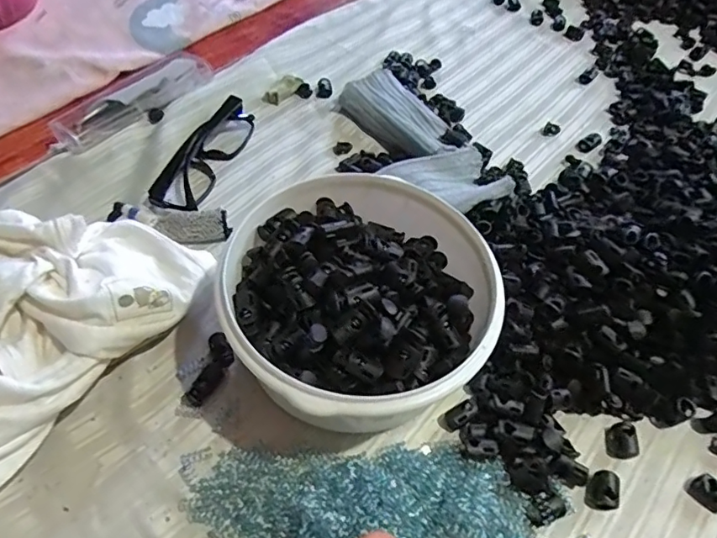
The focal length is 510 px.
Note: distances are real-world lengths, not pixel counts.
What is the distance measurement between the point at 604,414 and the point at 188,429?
0.26 meters

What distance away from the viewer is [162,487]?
0.29 meters

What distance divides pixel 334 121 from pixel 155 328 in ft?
0.91

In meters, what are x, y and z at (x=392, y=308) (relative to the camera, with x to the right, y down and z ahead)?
(0.018, 0.022, 0.289)

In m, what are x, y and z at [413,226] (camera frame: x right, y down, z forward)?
(0.037, -0.030, 0.362)

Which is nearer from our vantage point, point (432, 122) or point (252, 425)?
point (252, 425)

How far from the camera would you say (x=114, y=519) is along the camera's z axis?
0.906 feet

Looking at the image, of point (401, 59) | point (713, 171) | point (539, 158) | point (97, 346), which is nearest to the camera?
point (97, 346)

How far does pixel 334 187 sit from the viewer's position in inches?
13.60

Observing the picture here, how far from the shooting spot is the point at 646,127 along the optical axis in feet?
1.65

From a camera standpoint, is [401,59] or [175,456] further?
[401,59]

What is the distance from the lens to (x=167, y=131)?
45.3 cm

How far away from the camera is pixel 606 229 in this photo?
37.9 centimetres

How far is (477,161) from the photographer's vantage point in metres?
0.44

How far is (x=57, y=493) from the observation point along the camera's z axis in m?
0.28

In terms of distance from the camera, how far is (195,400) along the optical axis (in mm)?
319

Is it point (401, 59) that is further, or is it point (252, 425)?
point (401, 59)

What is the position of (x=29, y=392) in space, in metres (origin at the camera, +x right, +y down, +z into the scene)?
(-0.181, 0.068, 0.272)

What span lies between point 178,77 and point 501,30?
0.38 meters

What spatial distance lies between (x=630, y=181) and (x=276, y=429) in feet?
1.15

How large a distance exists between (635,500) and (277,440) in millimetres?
212

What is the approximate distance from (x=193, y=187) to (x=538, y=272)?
28.0cm

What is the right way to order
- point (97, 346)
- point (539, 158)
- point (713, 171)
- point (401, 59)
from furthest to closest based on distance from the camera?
point (401, 59), point (539, 158), point (713, 171), point (97, 346)
